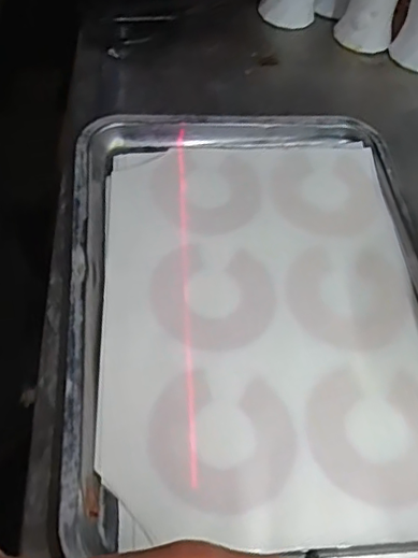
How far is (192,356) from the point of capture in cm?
40.6

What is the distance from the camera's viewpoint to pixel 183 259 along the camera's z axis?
448 millimetres

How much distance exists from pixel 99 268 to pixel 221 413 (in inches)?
4.99

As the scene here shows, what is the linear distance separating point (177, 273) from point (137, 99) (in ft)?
0.667

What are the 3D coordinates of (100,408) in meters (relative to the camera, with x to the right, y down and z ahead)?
(-0.063, 0.074, 0.371)

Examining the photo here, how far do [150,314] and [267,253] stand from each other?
0.338ft

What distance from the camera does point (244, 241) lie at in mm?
465

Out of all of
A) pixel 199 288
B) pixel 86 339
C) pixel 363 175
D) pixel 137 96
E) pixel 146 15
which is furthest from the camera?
pixel 146 15

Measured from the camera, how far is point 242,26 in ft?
2.073

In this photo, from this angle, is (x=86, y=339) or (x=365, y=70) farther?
(x=365, y=70)

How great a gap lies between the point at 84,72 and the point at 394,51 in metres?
0.316

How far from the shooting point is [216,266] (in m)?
0.452

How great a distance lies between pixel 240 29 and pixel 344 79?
12.0 centimetres

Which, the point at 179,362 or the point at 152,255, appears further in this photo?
the point at 152,255

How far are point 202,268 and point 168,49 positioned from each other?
262 mm

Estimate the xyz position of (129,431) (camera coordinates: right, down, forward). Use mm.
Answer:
(-46, 87, 369)

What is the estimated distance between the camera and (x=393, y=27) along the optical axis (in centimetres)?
61.2

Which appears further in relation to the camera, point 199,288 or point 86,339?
point 199,288

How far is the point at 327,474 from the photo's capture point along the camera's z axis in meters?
0.373

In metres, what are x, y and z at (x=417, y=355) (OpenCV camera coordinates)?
(0.138, 0.050, 0.420)

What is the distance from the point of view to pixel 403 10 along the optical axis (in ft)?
1.957

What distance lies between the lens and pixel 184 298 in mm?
429

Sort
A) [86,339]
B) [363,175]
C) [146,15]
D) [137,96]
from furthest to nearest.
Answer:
[146,15] > [137,96] > [363,175] > [86,339]
